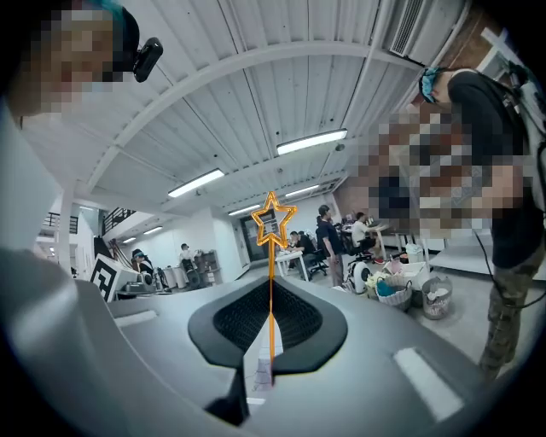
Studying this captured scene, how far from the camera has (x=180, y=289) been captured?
3.343 m

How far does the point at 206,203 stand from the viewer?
4080 mm

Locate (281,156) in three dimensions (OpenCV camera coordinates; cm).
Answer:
(20.3, -127.0, 267.4)

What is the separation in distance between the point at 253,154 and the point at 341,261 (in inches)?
99.75

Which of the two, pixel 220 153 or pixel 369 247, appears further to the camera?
pixel 369 247

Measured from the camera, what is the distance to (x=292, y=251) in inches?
124.06

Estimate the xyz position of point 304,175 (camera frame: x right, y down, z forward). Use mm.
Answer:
(1023, -1273, 4019)

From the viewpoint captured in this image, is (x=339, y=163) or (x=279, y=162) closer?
(x=279, y=162)

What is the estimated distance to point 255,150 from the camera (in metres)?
2.317

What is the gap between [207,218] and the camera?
417.3 cm

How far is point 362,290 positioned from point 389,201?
1868mm

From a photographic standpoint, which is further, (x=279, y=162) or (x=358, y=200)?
(x=358, y=200)

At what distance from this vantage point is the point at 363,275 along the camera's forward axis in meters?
1.386

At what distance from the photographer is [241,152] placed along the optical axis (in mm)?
2242

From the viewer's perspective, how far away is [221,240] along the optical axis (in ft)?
14.194

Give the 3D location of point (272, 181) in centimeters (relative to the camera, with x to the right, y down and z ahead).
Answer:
(-0.3, -102.4, 389.1)

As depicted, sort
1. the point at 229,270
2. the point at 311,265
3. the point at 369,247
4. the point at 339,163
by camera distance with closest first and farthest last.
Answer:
the point at 369,247, the point at 311,265, the point at 339,163, the point at 229,270

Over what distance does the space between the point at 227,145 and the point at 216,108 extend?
717mm

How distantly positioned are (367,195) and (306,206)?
243.8 centimetres

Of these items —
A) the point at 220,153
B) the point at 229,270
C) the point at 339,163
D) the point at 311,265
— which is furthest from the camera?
the point at 229,270

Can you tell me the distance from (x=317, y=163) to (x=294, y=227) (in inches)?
107.61

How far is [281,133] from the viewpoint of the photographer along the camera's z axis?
203.3cm

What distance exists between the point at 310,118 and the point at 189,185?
2360 mm
